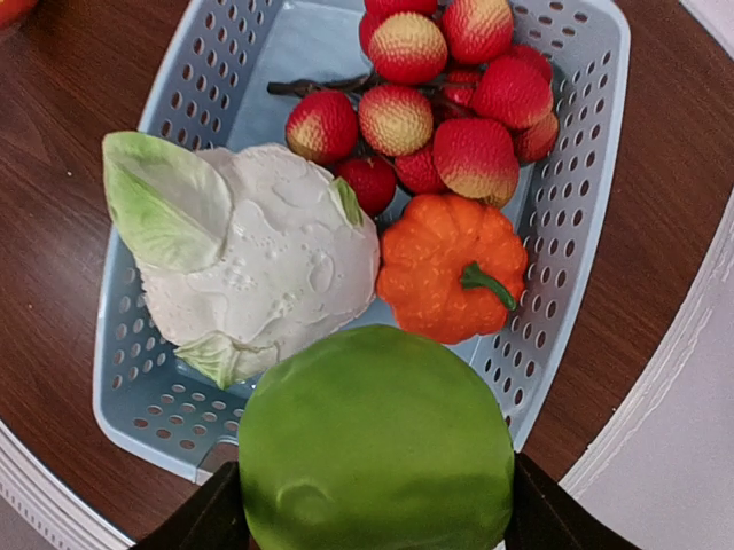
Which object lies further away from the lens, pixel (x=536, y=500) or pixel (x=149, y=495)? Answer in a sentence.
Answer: Given pixel (x=536, y=500) and pixel (x=149, y=495), the farther one from the lens is pixel (x=149, y=495).
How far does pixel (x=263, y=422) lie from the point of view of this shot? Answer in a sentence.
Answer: The range from the camera to pixel (x=263, y=422) is 8.1 cm.
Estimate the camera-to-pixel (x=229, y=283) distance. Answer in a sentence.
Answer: Pixel (x=229, y=283) sits 15.5 cm from the camera.
